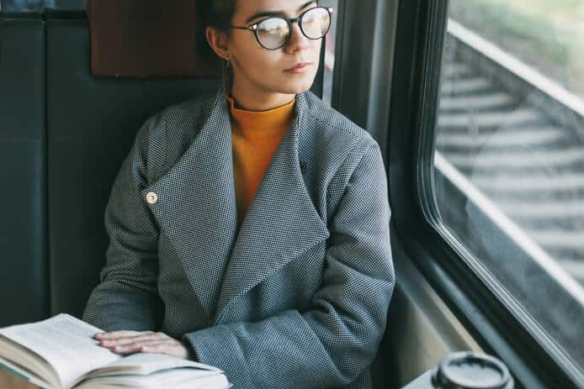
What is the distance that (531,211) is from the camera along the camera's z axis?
1.99m

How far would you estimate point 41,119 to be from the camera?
6.90 feet

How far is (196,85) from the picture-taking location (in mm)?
2143

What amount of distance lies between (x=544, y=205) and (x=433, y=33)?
0.51 meters

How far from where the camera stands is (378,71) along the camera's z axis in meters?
2.28

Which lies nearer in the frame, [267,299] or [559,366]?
[559,366]

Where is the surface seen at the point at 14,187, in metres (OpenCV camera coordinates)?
(-0.63, -0.02, 2.12)

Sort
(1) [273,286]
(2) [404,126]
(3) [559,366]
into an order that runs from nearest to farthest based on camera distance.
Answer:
(3) [559,366]
(1) [273,286]
(2) [404,126]

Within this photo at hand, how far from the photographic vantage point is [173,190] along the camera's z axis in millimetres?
1935

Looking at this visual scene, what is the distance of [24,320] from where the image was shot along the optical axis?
2.19 meters

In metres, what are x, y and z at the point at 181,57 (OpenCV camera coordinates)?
(-0.25, -0.31, 2.10)

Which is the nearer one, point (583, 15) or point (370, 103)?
point (583, 15)

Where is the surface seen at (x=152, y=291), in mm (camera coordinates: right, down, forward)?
(-307, 216, 2034)

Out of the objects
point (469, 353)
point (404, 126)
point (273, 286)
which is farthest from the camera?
point (404, 126)

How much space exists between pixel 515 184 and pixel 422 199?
0.27 meters

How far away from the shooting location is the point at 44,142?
6.94ft

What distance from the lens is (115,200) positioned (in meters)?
2.03

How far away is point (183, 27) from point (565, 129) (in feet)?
2.86

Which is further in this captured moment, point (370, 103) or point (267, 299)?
point (370, 103)

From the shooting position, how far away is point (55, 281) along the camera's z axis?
2.17m

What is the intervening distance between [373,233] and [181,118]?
1.67 feet

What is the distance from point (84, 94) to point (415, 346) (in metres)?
0.93

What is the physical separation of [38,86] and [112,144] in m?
0.21
